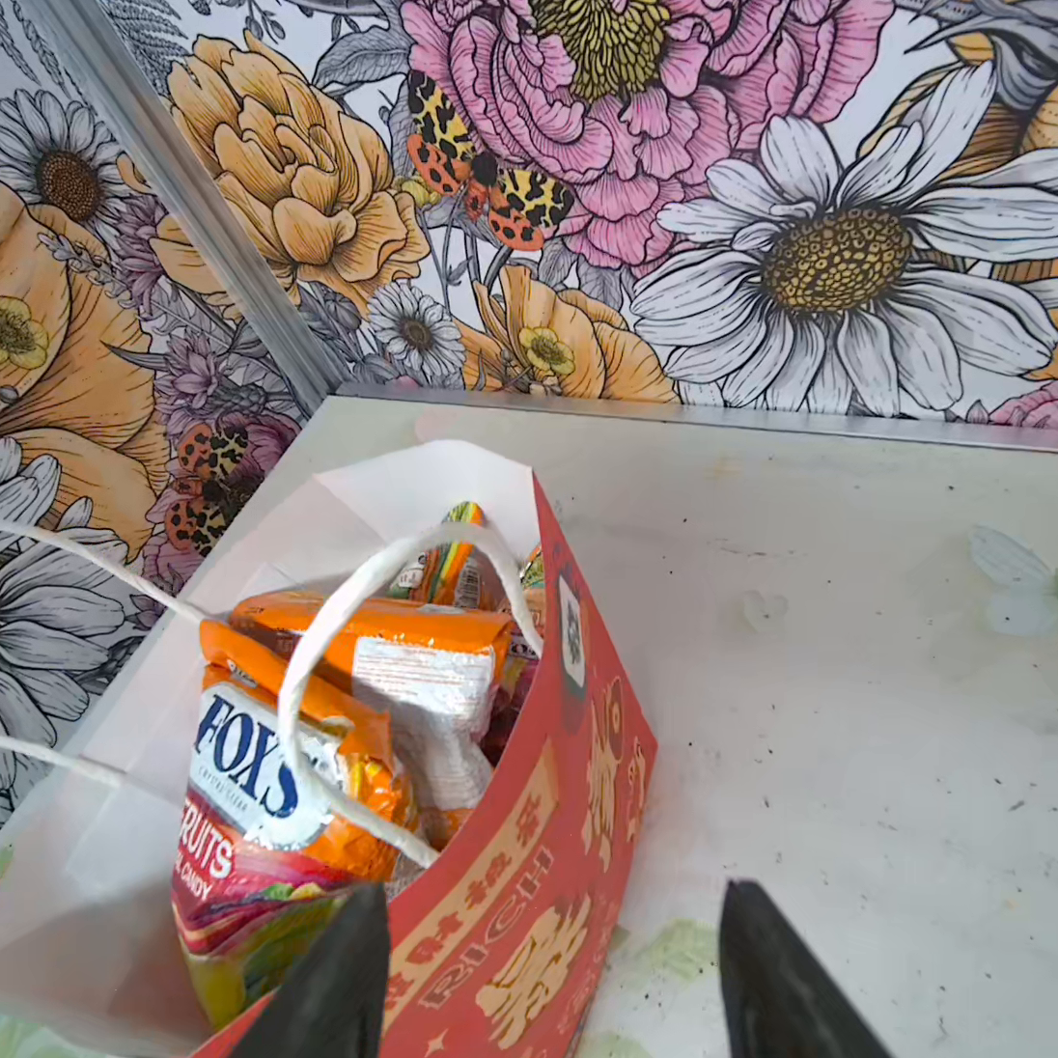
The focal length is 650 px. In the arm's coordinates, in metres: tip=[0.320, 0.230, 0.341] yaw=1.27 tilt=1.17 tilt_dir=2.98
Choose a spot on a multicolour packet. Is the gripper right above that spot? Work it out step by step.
Multicolour packet: pixel (271, 861)
Going straight down, the gripper lands at: (734, 1057)
Error right in the picture ≈ -0.117 m
Error up in the picture ≈ 0.038 m
Picture right, in the arm's axes = (cos(yaw), sin(yaw)) = (cos(1.27), sin(1.27)) = (0.296, 0.955)
Picture up, in the arm's axes = (-sin(yaw), cos(yaw)) = (-0.955, 0.296)
Move = error right × picture right + error up × picture up = -0.117 × (0.296, 0.955) + 0.038 × (-0.955, 0.296) = (-0.071, -0.100) m
Goal = tip + move = (0.320, 0.230) + (-0.071, -0.100) = (0.249, 0.130) m
Length of the move = √((-0.071)² + (-0.100)²) = 0.123 m
Lined up (within 0.02 m)? 0.123 ≥ 0.02, so no
